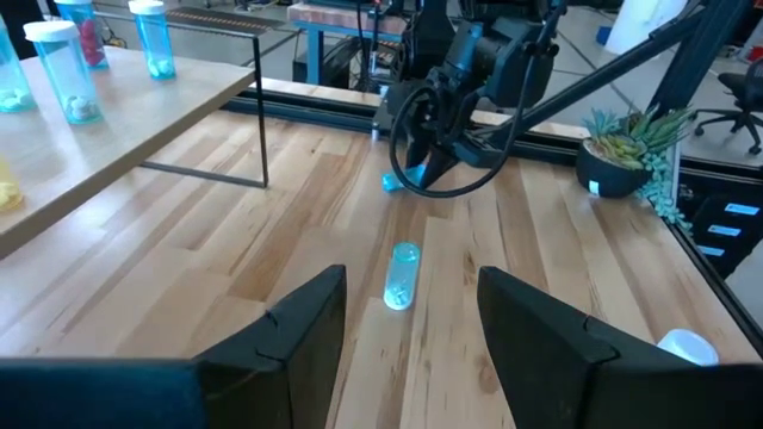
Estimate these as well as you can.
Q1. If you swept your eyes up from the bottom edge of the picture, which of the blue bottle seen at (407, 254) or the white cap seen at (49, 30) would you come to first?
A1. The blue bottle.

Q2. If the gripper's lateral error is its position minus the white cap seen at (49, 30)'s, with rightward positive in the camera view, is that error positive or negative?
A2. Positive.

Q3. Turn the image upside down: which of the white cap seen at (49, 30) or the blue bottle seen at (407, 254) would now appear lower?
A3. The white cap.

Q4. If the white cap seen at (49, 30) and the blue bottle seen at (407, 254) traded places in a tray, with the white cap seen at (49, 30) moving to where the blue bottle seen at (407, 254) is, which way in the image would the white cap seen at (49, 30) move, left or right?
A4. Right.

